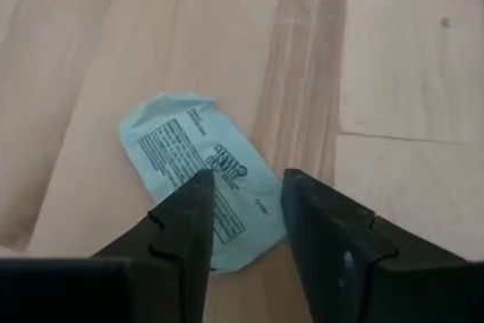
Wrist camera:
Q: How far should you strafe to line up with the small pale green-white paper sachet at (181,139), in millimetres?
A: 20 left
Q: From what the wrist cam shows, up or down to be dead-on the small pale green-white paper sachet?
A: up
